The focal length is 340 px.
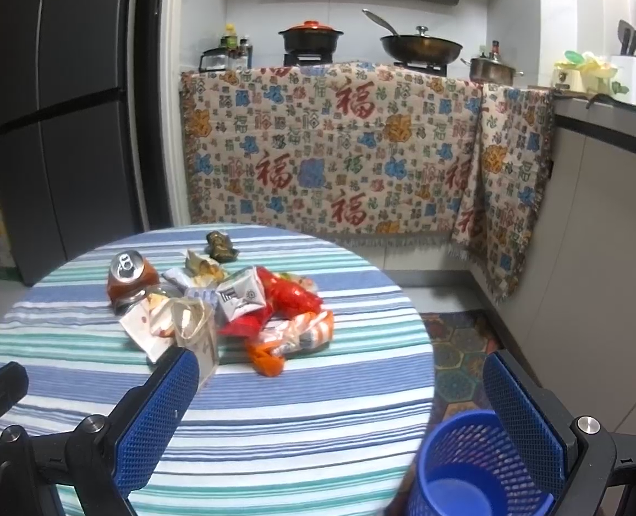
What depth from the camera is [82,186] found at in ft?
3.227

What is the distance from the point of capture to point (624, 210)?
43.7 centimetres

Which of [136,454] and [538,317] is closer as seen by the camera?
[136,454]

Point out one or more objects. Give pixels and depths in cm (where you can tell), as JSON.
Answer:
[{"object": "round striped table", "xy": [286, 419], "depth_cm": 29.4}, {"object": "patterned mat", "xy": [457, 359], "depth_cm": 94.4}, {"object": "beige paper carton", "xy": [196, 331], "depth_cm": 29.0}, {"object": "crushed red can", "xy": [128, 279], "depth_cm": 39.2}, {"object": "white carton", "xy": [240, 298], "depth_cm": 35.3}, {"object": "blue mesh bin", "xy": [473, 484]}]

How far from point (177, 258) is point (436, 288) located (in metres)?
1.009

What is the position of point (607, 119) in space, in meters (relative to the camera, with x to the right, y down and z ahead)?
(0.567, -0.274, 0.441)

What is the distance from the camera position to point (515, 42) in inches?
39.33

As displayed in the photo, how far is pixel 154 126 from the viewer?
886mm

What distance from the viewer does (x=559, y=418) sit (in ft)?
0.202

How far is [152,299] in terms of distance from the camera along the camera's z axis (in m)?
0.367

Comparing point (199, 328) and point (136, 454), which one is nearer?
point (136, 454)

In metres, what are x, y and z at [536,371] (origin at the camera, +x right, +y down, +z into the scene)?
(0.578, 0.309, 0.729)

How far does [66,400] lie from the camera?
0.887 feet

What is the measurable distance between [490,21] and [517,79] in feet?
1.537

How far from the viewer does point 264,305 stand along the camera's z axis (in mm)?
358

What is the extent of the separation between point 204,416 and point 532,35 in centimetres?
147.0

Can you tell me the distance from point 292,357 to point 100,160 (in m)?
1.009
